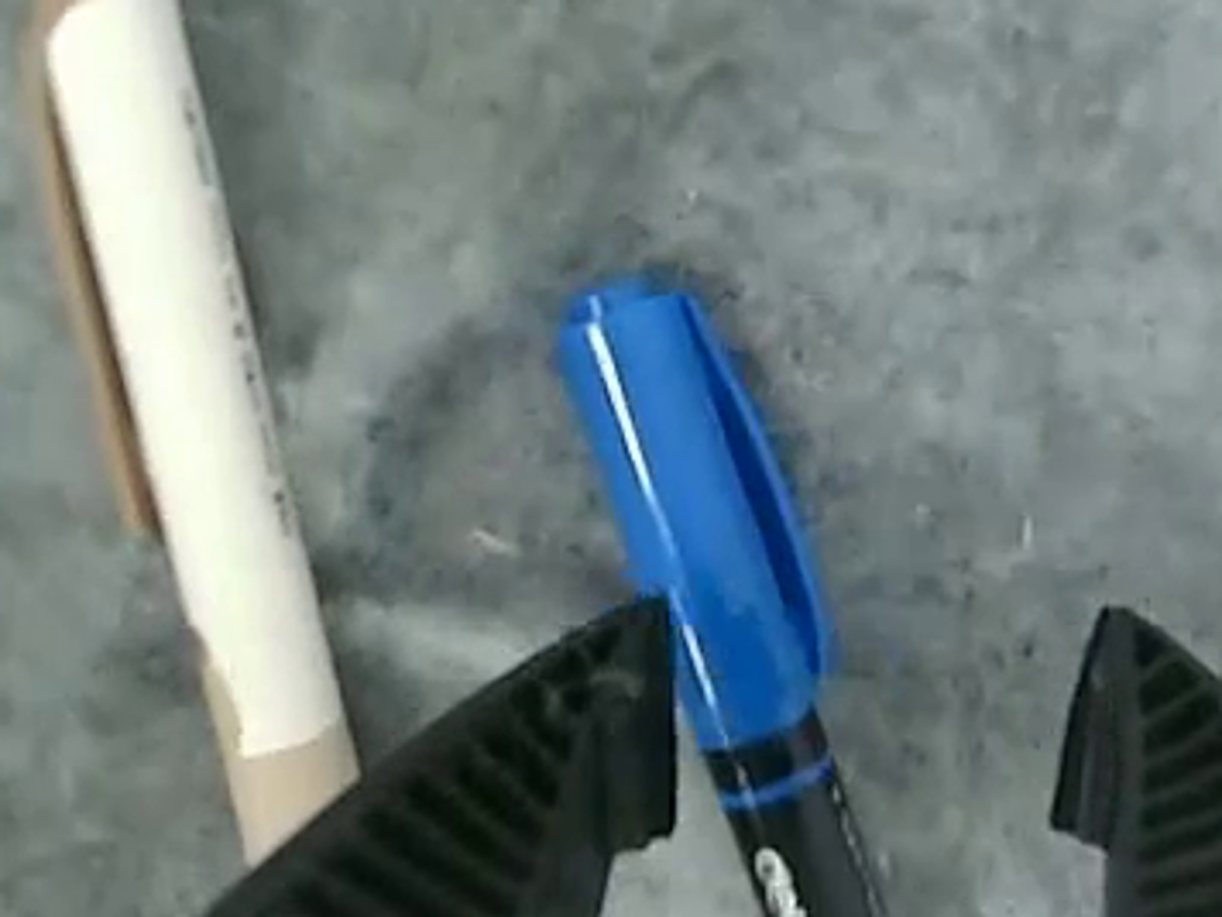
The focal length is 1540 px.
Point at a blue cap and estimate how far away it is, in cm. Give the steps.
Pixel: (715, 534)
Opposite edges: (611, 283), (788, 730)
Span in the image = √((788 − 611)² + (730 − 283)²) = 481 px
Physical span ≈ 4.2 cm
Depth = focal length × physical span ÷ span in the image = 1540 × 4.2 ÷ 481 = 13.4 cm
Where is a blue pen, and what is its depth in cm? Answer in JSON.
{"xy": [667, 420], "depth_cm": 13.1}
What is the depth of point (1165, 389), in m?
0.14
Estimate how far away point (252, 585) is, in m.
0.13
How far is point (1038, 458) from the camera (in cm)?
14.0
